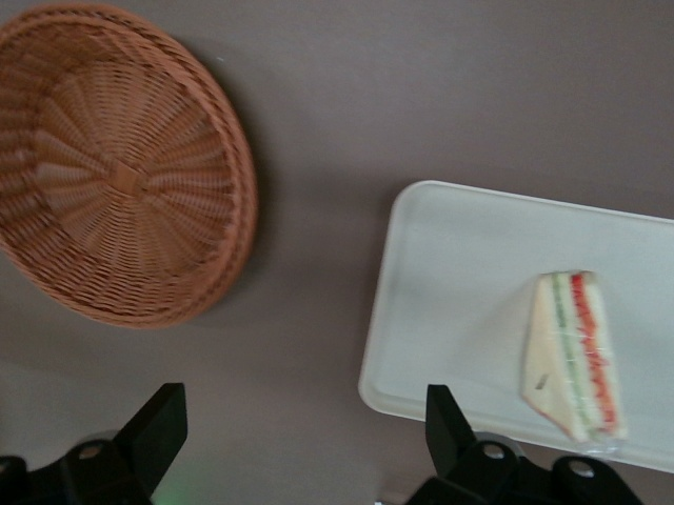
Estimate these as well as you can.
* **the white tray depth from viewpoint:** 40 cm.
